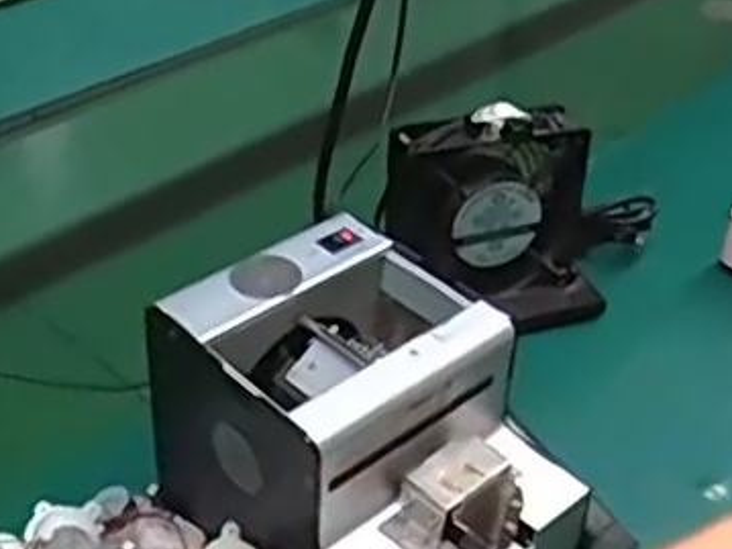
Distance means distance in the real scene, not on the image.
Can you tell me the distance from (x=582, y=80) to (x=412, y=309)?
72.8cm

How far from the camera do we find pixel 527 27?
127.5cm

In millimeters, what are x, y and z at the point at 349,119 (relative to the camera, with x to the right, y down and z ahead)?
(-14, -132, 974)

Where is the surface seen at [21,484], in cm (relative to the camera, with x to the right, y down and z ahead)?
(-18.6, 11.3, 61.9)

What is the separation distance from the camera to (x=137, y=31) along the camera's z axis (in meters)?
1.19

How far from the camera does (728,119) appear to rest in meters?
1.22

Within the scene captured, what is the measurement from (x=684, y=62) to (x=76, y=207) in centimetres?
66.9

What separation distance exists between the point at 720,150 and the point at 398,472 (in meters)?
0.82

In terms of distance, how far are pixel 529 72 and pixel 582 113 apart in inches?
2.95

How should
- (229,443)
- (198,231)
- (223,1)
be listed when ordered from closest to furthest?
(229,443), (198,231), (223,1)

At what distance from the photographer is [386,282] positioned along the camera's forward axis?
58.7cm

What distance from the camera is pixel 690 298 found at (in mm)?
785

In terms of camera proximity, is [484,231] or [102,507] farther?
[484,231]

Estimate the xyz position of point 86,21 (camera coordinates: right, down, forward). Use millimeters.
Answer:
(-298, -270, 1215)

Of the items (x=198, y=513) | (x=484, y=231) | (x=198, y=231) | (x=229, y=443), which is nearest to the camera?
(x=229, y=443)

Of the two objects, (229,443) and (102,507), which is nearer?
(229,443)

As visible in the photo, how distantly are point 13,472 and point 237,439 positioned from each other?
0.570ft

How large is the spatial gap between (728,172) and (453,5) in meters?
0.41

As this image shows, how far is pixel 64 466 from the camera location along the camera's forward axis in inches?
24.47

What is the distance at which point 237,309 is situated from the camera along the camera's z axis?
535 mm

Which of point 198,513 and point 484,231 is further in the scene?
point 484,231

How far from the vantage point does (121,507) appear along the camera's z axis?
1.942 feet

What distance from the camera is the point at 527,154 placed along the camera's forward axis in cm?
71.8
